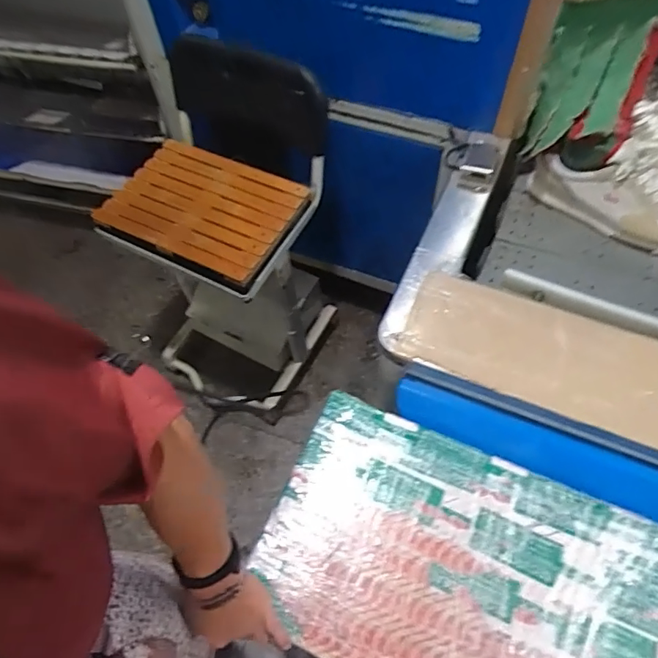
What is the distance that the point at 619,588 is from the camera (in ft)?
2.093

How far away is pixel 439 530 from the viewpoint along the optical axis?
679mm

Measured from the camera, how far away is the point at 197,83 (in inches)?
43.52

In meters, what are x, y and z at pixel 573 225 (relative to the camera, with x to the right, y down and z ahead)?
(0.446, -0.189, 0.933)

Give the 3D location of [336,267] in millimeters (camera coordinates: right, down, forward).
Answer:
(23, -189, 1560)

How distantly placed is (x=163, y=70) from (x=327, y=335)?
0.871 meters

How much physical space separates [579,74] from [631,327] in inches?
16.71

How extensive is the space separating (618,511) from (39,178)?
6.052ft

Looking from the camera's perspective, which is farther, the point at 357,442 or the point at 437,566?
the point at 357,442

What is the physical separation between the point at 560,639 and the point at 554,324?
39.4cm

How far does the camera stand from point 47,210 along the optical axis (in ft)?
5.772

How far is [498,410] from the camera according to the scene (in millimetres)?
738

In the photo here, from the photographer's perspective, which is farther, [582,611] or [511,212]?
[511,212]

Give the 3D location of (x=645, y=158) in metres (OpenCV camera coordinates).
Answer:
(0.502, -0.271, 0.813)

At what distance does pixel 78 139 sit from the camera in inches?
62.78

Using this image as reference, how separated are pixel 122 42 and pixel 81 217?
0.659 m

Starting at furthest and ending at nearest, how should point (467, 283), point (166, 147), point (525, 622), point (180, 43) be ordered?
point (166, 147) > point (180, 43) > point (467, 283) > point (525, 622)

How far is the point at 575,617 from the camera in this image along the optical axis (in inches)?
24.57

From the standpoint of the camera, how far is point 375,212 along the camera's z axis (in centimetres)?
133.4

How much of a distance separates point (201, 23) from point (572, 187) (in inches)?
30.36

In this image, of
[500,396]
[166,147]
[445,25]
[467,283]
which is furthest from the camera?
[166,147]

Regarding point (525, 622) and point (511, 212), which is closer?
point (525, 622)

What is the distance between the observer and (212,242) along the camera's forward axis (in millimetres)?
1028
